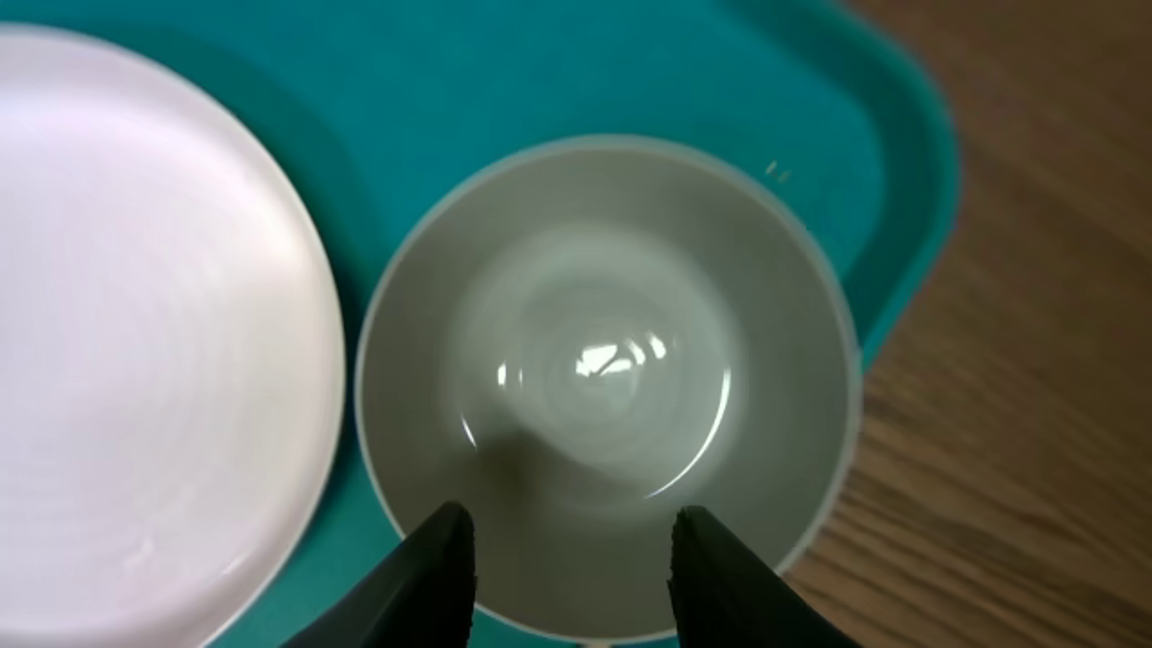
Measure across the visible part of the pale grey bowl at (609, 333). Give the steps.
Actual span ≈ 12.2 cm
Edge pixels: (385, 509), (824, 262)
Span in pixels = √((824 - 385)² + (509 - 262)²) = 504 px
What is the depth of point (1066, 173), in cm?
20.0
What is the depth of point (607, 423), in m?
0.183
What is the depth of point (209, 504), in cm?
17.7
